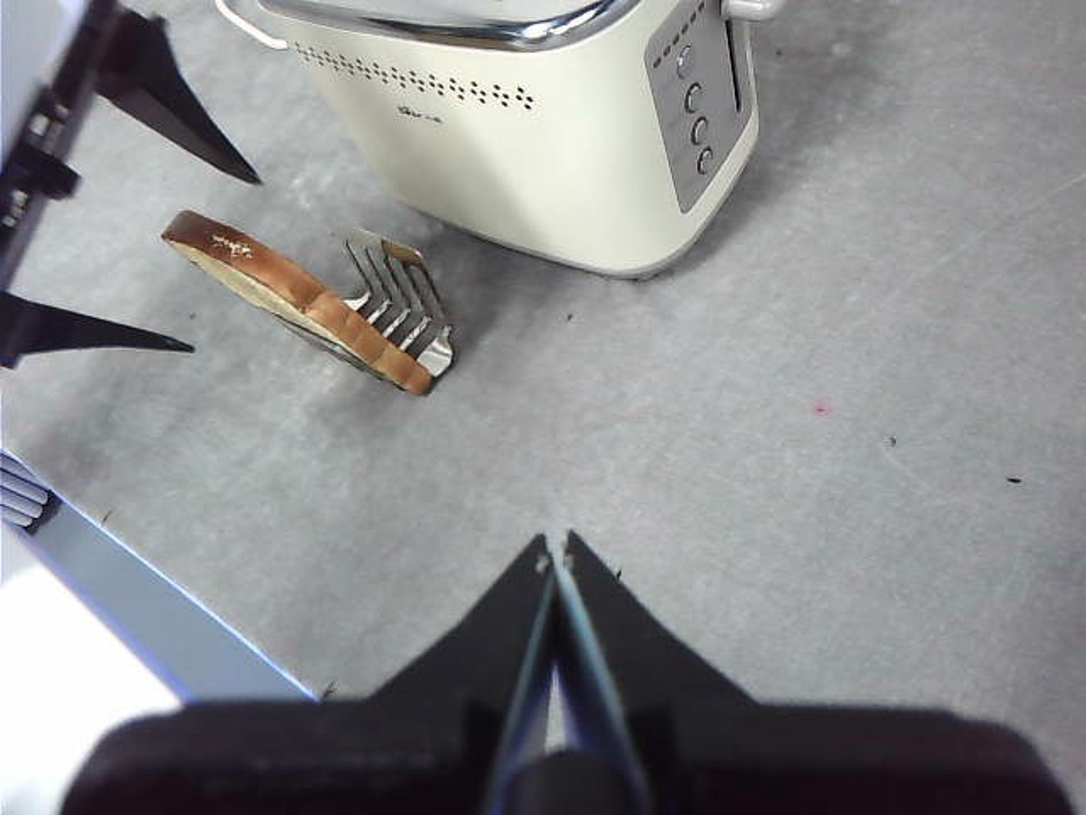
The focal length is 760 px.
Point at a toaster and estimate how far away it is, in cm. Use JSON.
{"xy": [579, 131], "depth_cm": 35.5}
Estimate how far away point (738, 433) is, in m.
0.395
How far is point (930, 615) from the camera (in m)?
0.329
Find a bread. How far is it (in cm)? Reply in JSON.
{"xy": [240, 262], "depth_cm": 36.0}
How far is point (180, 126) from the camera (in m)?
0.343
